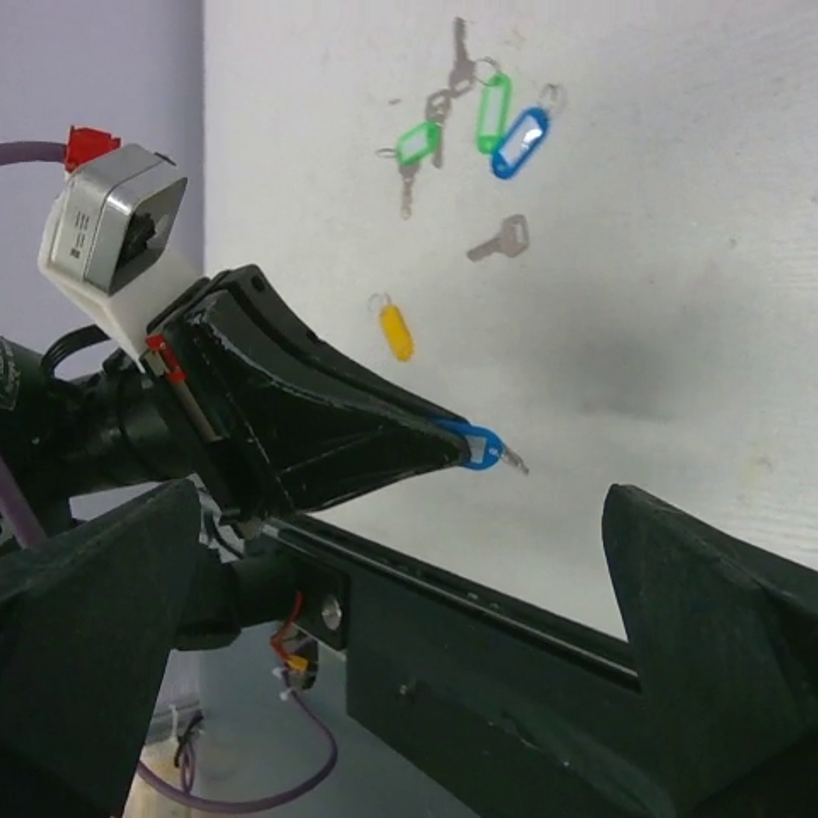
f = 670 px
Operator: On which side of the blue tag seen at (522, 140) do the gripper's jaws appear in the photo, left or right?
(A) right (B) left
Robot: B
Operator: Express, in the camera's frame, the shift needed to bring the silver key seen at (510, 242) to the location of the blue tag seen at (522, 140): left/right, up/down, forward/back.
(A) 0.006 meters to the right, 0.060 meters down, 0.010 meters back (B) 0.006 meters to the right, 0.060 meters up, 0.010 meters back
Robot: B
